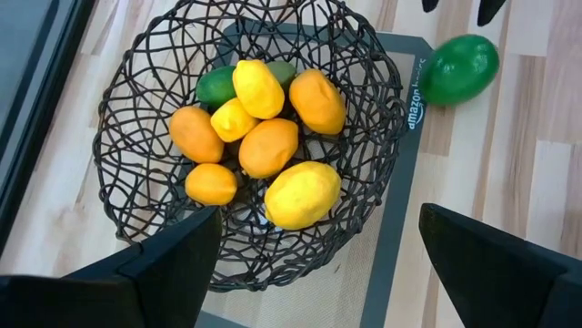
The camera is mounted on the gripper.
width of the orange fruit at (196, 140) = 5.0cm
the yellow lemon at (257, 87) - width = 4.3cm
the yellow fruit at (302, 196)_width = 8.1cm
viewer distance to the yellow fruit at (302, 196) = 29.1cm
